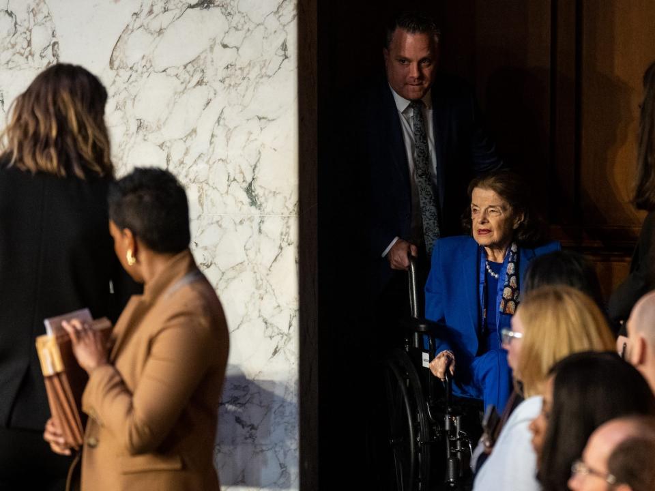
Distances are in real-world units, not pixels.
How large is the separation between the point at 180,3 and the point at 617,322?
2150 millimetres

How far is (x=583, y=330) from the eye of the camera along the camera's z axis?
14.5 ft

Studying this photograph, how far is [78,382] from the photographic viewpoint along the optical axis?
4371 millimetres

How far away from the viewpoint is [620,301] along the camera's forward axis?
6.87m

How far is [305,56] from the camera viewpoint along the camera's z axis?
309 inches

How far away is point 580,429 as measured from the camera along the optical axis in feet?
11.6

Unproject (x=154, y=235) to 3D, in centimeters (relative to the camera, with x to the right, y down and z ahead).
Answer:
(-37, -2, 428)

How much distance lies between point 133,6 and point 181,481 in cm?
398

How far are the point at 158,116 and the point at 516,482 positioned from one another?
3922 mm

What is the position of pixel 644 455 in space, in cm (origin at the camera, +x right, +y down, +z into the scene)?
(52, 34, 328)

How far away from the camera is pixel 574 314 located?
4437 mm

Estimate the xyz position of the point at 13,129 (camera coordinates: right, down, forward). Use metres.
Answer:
(-0.75, -0.27, 4.75)

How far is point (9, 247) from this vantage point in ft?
15.3

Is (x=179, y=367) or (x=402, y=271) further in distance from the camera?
(x=402, y=271)

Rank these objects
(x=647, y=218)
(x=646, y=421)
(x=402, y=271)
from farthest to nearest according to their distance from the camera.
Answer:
1. (x=402, y=271)
2. (x=647, y=218)
3. (x=646, y=421)

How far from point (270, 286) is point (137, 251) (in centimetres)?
355

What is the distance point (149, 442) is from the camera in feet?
13.2

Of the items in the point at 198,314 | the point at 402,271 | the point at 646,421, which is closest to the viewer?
the point at 646,421

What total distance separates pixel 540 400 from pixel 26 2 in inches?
168

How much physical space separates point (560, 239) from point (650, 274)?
3097 mm

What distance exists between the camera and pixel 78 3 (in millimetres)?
7945

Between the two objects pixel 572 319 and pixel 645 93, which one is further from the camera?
pixel 645 93
